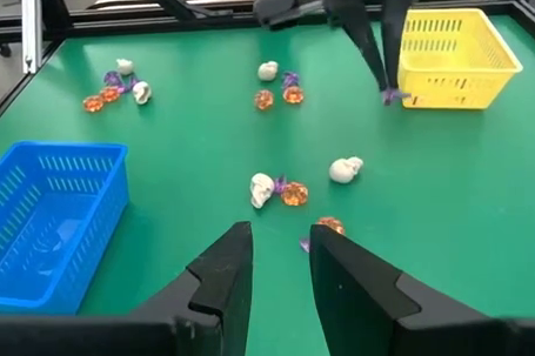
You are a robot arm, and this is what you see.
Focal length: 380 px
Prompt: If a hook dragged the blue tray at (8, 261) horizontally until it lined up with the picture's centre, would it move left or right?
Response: right

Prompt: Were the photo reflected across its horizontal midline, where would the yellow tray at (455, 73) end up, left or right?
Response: right

